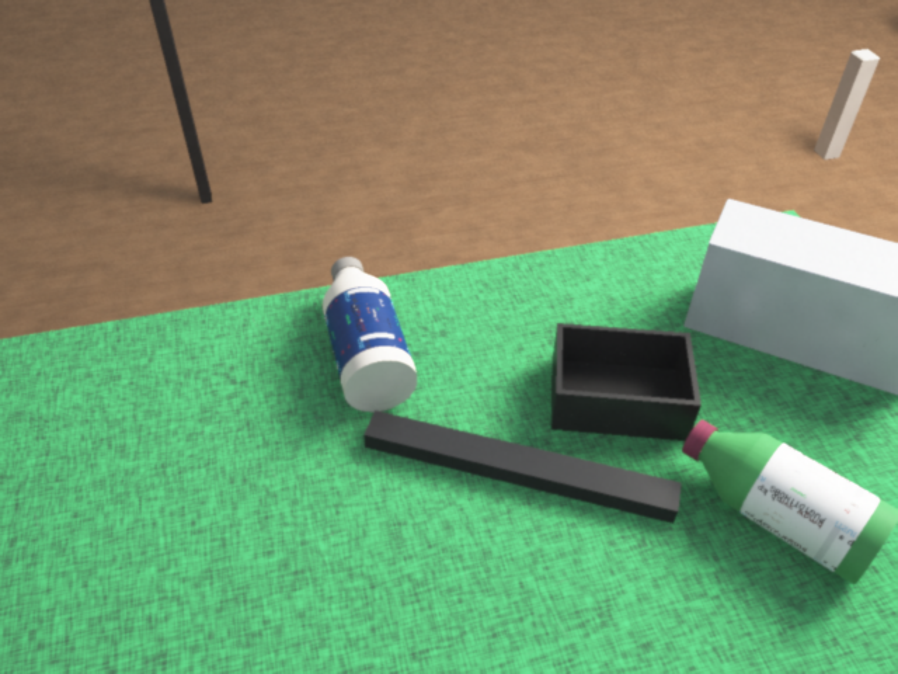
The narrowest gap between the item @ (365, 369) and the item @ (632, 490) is 1.1 cm.
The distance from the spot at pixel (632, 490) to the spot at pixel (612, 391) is 11.1 cm.
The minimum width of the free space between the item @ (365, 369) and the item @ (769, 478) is 21.6 cm.
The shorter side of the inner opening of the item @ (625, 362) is 7.2 cm.
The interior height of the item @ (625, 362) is 4.1 cm.
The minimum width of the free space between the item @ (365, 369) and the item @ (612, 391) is 11.3 cm.
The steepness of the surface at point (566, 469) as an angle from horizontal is 0°.
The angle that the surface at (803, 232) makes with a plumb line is 90°.
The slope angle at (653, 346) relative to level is 90°.
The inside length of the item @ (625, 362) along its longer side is 10.3 cm.
